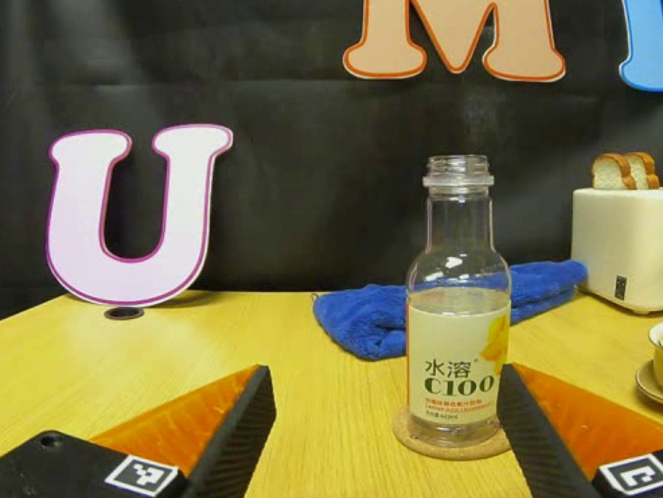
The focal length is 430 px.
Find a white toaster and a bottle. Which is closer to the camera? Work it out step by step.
White toaster: pixel (642, 229), depth ≈ 41.4 cm
Bottle: pixel (457, 276), depth ≈ 21.1 cm
Comparison: 21.1 < 41.4
Closer: bottle
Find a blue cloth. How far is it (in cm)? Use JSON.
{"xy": [362, 314], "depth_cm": 40.1}
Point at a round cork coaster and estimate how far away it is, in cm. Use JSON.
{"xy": [416, 444], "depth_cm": 21.7}
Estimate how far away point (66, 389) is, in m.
0.24
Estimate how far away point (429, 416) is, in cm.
21.6
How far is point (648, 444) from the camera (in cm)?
7.6
